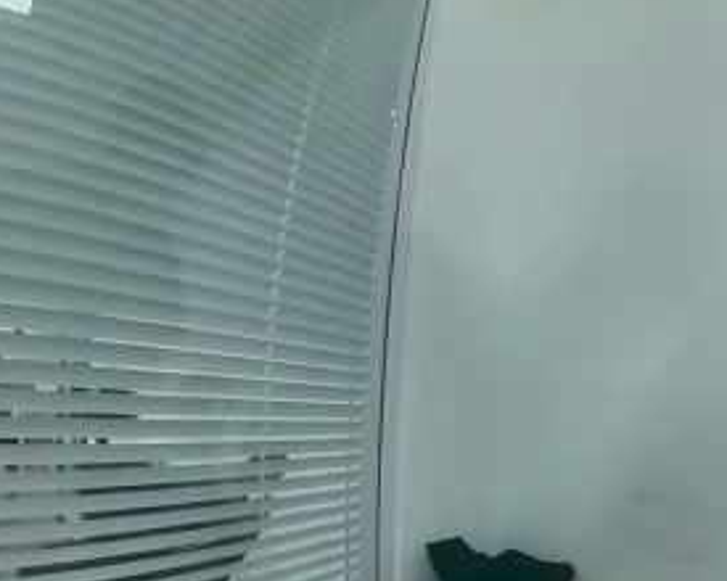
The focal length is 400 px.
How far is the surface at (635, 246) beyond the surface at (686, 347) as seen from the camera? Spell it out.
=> nine centimetres
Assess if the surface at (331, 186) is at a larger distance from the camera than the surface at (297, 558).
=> yes
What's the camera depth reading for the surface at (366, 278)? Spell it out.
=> sixty-five centimetres
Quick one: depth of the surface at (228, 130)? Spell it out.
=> fifty-two centimetres
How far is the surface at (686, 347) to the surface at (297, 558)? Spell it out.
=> sixty-nine centimetres
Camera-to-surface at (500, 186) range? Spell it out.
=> seventy-six centimetres
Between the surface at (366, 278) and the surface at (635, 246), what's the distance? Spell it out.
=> forty-six centimetres
